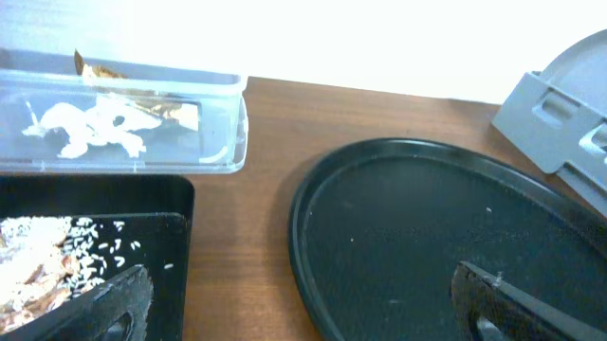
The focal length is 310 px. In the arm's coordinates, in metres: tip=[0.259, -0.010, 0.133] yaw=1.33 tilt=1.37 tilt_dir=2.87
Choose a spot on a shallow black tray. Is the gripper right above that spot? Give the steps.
Shallow black tray: pixel (410, 206)
Where the gripper would land: below the picture
Error right in the picture ≈ 0.144 m
Error up in the picture ≈ 0.201 m
Picture right, in the arm's axes = (cos(yaw), sin(yaw)) = (cos(1.33), sin(1.33)) = (0.238, 0.971)
Picture up, in the arm's axes = (-sin(yaw), cos(yaw)) = (-0.971, 0.238)
Move = error right × picture right + error up × picture up = 0.144 × (0.238, 0.971) + 0.201 × (-0.971, 0.238) = (-0.161, 0.188) m
New position = tip + move = (0.259, -0.010) + (-0.161, 0.188) = (0.098, 0.178) m
Length of the move = √((-0.161)² + 0.188²) = 0.248 m
Lined up (within 0.02 m)? 0.248 ≥ 0.02, so no
